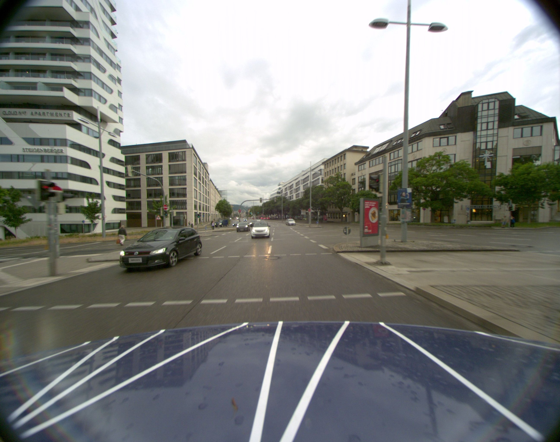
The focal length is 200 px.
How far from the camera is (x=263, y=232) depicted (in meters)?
17.8

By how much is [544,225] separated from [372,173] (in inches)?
1323

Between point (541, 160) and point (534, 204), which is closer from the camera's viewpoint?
point (534, 204)

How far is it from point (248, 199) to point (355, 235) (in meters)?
26.9

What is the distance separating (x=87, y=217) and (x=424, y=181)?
61998mm

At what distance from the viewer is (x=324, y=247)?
11.1 meters

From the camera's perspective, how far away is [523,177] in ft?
92.5

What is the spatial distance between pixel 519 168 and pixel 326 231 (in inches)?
1268

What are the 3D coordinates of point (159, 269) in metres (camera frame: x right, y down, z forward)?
(-4.09, 1.57, 6.64)

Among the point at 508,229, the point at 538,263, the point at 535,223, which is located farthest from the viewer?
the point at 535,223

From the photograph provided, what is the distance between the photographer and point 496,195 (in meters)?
32.3

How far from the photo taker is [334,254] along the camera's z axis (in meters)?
9.00

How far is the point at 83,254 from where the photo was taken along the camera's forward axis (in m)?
12.5

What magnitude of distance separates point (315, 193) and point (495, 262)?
2475 inches

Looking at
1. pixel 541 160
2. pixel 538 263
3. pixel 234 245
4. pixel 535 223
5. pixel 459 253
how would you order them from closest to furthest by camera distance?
1. pixel 538 263
2. pixel 459 253
3. pixel 234 245
4. pixel 535 223
5. pixel 541 160

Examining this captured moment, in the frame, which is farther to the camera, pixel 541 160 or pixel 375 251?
pixel 541 160

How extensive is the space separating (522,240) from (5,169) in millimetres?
69860

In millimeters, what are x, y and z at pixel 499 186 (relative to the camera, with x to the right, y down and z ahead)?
(40157, -6810, 36134)

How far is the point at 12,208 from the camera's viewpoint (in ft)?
101

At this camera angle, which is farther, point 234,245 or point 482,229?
point 482,229

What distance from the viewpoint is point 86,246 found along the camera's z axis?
17.7m

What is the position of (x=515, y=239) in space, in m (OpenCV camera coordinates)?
(16.49, 1.17, 13.81)

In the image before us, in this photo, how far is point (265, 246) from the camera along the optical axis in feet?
42.0
